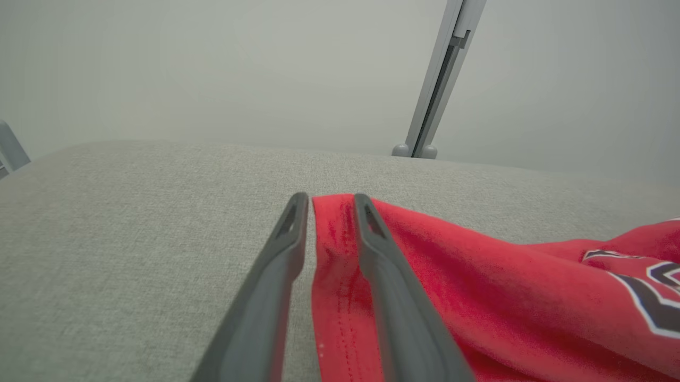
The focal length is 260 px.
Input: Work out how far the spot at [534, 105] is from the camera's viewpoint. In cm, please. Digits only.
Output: 60.8
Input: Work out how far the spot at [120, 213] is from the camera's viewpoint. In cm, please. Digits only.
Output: 22.3
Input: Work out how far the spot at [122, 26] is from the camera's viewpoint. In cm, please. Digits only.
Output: 47.0
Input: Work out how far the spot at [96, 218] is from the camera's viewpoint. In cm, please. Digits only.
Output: 21.6
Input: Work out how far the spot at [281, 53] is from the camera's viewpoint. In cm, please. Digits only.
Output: 51.8
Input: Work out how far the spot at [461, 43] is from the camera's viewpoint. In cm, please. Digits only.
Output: 52.6
